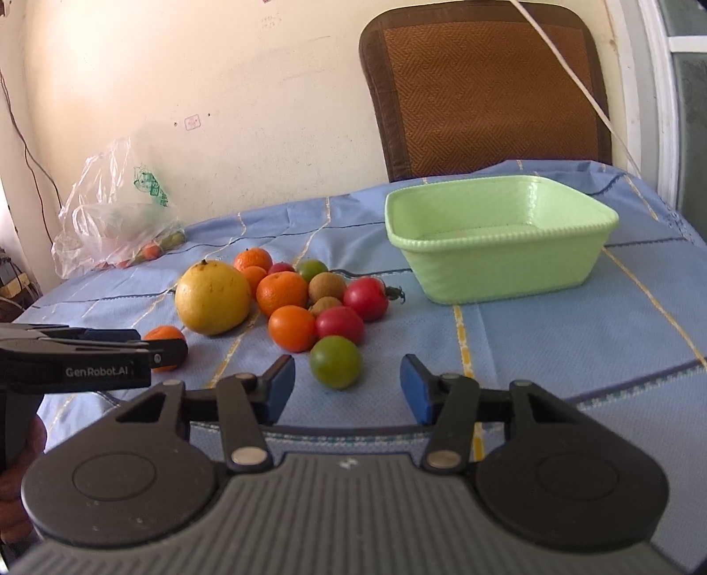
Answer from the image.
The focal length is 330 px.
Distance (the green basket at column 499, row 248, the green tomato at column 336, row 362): 11.4 centimetres
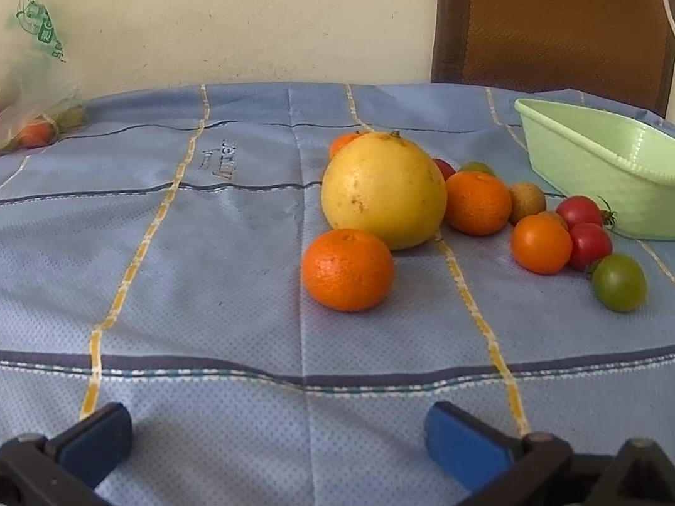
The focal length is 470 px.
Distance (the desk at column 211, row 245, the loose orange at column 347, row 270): 8.5 centimetres
